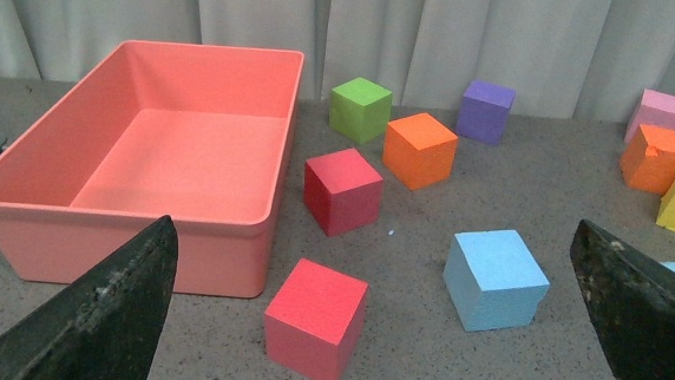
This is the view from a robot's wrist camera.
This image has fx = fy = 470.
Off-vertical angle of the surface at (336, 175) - 90°
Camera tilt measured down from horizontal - 38°
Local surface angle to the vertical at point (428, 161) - 1°
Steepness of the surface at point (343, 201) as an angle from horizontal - 87°
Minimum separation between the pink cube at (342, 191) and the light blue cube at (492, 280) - 9 centimeters
